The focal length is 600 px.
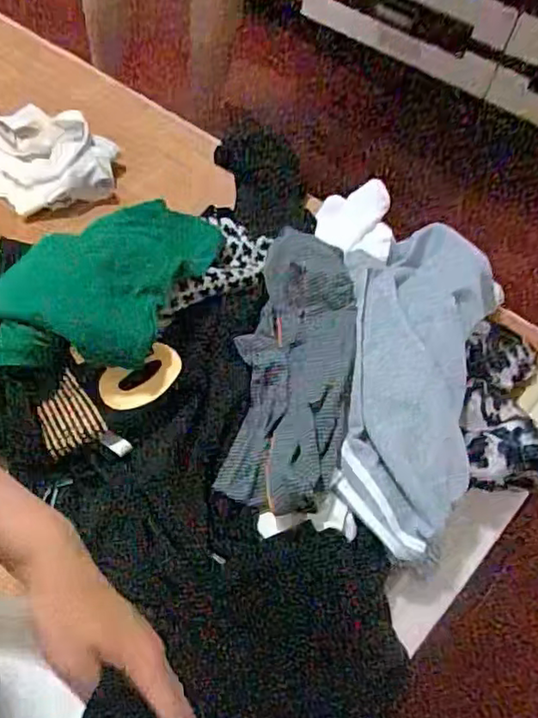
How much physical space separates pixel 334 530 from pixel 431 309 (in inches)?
10.44

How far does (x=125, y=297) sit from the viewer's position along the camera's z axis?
2.088 feet

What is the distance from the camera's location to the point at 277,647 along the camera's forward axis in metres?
0.49

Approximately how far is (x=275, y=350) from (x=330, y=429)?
0.384 feet

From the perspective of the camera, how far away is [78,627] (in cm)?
31.2

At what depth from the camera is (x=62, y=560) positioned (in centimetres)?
32.8

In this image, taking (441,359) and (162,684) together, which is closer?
(162,684)

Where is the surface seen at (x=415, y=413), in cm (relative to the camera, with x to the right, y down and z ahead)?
(14.1, 5.7, 60.7)

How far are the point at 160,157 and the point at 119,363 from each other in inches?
17.52

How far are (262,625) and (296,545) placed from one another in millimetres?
80

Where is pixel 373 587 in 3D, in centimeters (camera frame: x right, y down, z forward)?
(10.0, 21.7, 55.1)

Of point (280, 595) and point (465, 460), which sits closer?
point (280, 595)

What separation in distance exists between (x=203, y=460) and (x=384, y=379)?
0.654ft

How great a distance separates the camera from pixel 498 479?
591mm

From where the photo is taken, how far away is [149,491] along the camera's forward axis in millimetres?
571

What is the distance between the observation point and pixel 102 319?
24.50 inches

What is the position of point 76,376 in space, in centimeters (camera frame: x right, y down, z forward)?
(-19.5, 1.9, 60.5)

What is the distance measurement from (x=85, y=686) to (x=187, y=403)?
1.145ft

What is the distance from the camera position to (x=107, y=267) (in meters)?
0.66

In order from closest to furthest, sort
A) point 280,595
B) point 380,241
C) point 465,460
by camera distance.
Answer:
point 280,595, point 465,460, point 380,241

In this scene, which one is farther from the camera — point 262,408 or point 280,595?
point 262,408

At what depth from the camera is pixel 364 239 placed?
811 mm

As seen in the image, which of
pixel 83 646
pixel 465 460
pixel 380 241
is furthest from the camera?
pixel 380 241
